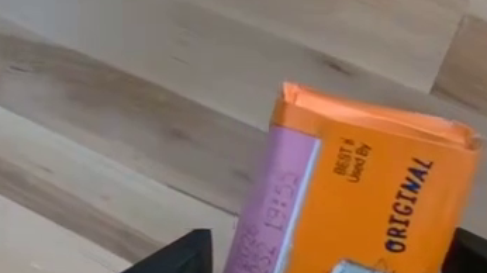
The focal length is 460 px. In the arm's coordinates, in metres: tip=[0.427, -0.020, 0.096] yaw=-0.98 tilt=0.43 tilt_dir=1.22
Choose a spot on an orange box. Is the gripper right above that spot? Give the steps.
Orange box: at (356, 201)
Going straight down, the gripper lands at: (333, 246)
Offset right in the image: about 0.008 m
Offset up in the image: about 0.013 m
Image right, in the arm's axes = (cos(yaw), sin(yaw)) = (cos(-0.98), sin(-0.98)) = (0.557, -0.830)
Image up, in the arm's axes = (-sin(yaw), cos(yaw)) = (0.830, 0.557)
Move = offset right * image right + offset up * image up = 0.008 * (0.557, -0.830) + 0.013 * (0.830, 0.557) = (0.015, 0.001) m
Goal = tip + move = (0.427, -0.020) + (0.015, 0.001) = (0.442, -0.019) m
Distance to move = sqrt(0.015^2 + 0.001^2) = 0.015 m
Lined up (within 0.02 m)? 0.015 < 0.02, so yes
